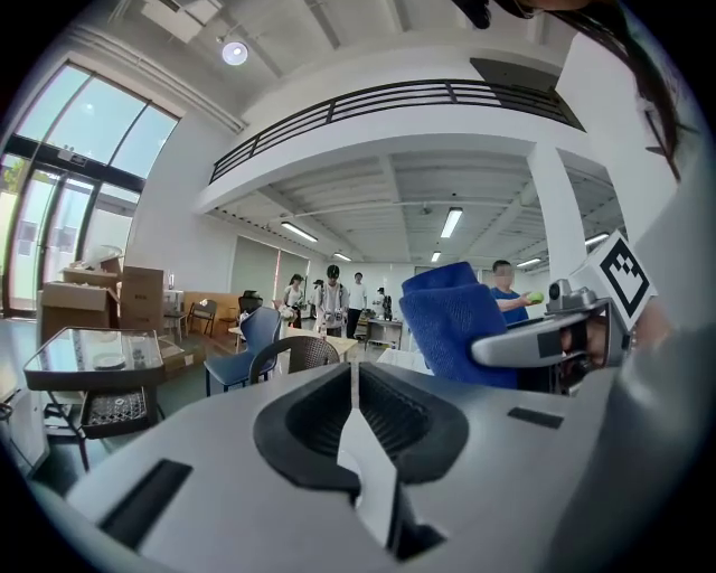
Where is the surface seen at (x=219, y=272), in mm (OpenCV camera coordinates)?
(-3199, -269, 3323)

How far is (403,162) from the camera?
1.766 m

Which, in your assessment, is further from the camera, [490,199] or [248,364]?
[490,199]

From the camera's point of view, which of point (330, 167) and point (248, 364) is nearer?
point (248, 364)

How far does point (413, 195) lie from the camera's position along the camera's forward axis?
245.9cm

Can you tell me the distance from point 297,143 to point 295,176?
25.12 inches

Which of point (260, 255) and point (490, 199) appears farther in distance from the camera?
point (260, 255)

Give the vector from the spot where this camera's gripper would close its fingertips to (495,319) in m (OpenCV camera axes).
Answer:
(0.122, -0.020, 0.021)

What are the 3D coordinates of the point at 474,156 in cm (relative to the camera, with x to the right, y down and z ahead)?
(133.5, -144.3, 139.0)

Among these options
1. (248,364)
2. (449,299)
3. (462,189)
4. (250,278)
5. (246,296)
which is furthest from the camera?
(250,278)

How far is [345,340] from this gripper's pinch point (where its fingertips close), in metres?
1.905

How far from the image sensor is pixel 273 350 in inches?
39.47

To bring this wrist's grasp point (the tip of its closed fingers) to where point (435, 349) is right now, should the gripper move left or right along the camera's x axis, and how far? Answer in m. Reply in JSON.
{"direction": "right", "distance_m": 0.064}

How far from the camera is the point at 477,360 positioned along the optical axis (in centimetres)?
11.6

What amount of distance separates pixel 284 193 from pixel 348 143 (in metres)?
1.754

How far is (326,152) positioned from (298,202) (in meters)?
1.730

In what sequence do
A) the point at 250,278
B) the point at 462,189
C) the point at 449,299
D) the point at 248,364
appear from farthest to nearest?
the point at 250,278 → the point at 462,189 → the point at 248,364 → the point at 449,299

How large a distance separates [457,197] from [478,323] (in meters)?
2.960

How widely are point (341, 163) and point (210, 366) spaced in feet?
8.138

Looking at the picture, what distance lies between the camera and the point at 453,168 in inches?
65.92

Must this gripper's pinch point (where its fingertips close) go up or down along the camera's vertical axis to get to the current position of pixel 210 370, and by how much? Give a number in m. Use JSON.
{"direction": "down", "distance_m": 0.528}

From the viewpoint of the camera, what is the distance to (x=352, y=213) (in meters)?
3.264

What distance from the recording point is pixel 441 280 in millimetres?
153

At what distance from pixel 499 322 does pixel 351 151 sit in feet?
5.988

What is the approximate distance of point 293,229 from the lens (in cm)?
340.5

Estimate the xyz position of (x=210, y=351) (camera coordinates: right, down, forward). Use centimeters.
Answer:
(-228.7, 107.3, 206.0)

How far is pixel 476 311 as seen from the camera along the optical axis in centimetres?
13.3
